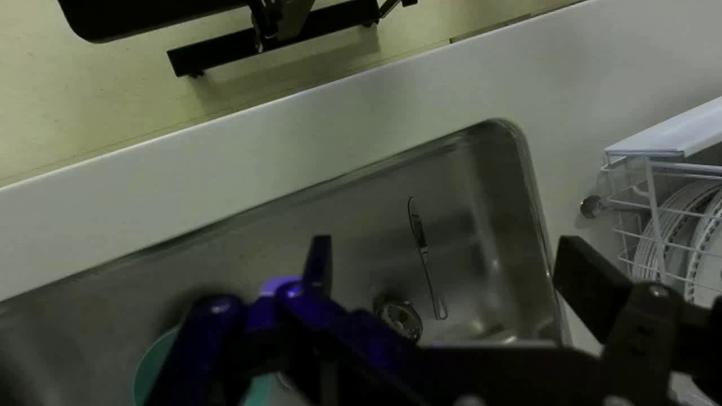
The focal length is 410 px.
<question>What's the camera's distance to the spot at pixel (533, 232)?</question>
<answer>about 61.4 centimeters</answer>
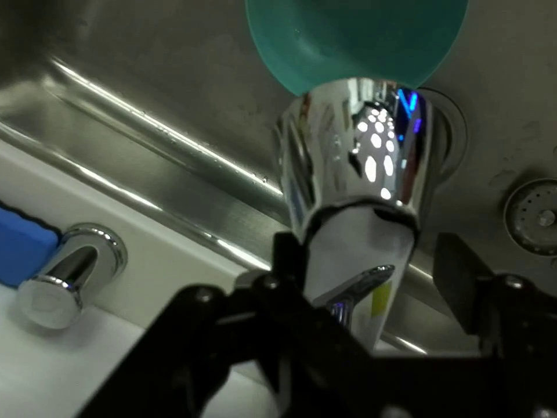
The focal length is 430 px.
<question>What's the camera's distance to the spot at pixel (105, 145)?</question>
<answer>about 37.8 centimeters</answer>
